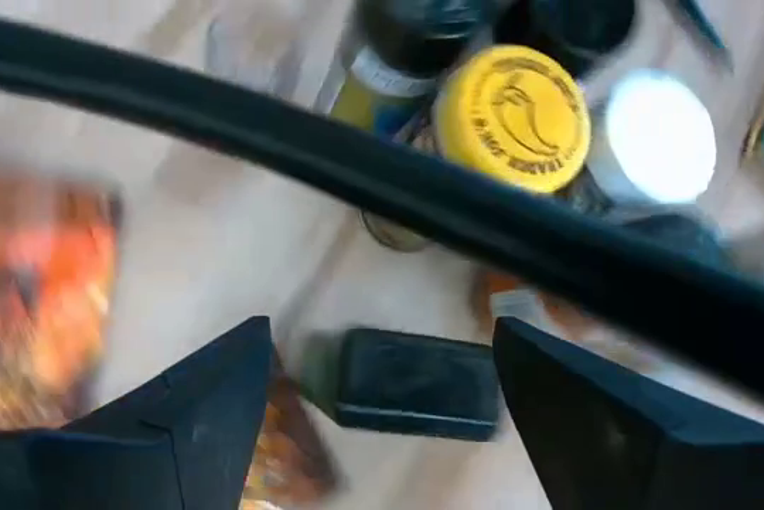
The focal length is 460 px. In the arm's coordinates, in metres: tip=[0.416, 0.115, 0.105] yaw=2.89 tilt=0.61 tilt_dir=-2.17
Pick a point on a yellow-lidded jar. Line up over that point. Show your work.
Yellow-lidded jar: at (531, 116)
Spot straight below the gripper: (348, 339)
Offset right in the picture ≈ 0.048 m
Offset up in the picture ≈ 0.066 m
Picture right, in the arm's axes = (cos(yaw), sin(yaw)) = (cos(2.89), sin(2.89)) = (-0.969, 0.249)
Picture up, in the arm's axes = (-sin(yaw), cos(yaw)) = (-0.249, -0.969)
Move = offset right × picture right + offset up × picture up = 0.048 × (-0.969, 0.249) + 0.066 × (-0.249, -0.969) = (-0.063, -0.052) m
Goal = tip + move = (0.416, 0.115) + (-0.063, -0.052) = (0.353, 0.063) m
Distance to move = √((-0.063)² + (-0.052)²) = 0.082 m
Lined up to begin with (within 0.02 m)? 0.082 ≥ 0.02, so no
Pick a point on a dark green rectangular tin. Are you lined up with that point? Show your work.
Dark green rectangular tin: at (419, 376)
Spot straight below the gripper: (348, 339)
Offset right in the picture ≈ 0.023 m
Offset up in the picture ≈ -0.012 m
Picture right, in the arm's axes = (cos(yaw), sin(yaw)) = (cos(2.89), sin(2.89)) = (-0.969, 0.249)
Picture up, in the arm's axes = (-sin(yaw), cos(yaw)) = (-0.249, -0.969)
Move = offset right × picture right + offset up × picture up = 0.023 × (-0.969, 0.249) + (-0.012) × (-0.249, -0.969) = (-0.019, 0.017) m
Goal = tip + move = (0.416, 0.115) + (-0.019, 0.017) = (0.397, 0.132) m
Distance to move = √((-0.019)² + 0.017²) = 0.025 m
Lined up (within 0.02 m)? 0.025 ≥ 0.02, so no
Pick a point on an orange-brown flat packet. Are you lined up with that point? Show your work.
Orange-brown flat packet: at (3, 289)
Spot straight below the gripper: (348, 339)
Offset right in the picture ≈ -0.126 m
Offset up in the picture ≈ 0.018 m
Picture right, in the arm's axes = (cos(yaw), sin(yaw)) = (cos(2.89), sin(2.89)) = (-0.969, 0.249)
Picture up, in the arm's axes = (-sin(yaw), cos(yaw)) = (-0.249, -0.969)
Move = offset right × picture right + offset up × picture up = -0.126 × (-0.969, 0.249) + 0.018 × (-0.249, -0.969) = (0.118, -0.049) m
Goal = tip + move = (0.416, 0.115) + (0.118, -0.049) = (0.534, 0.066) m
Distance to move = √(0.118² + (-0.049)²) = 0.128 m
Lined up (within 0.02 m)? 0.128 ≥ 0.02, so no
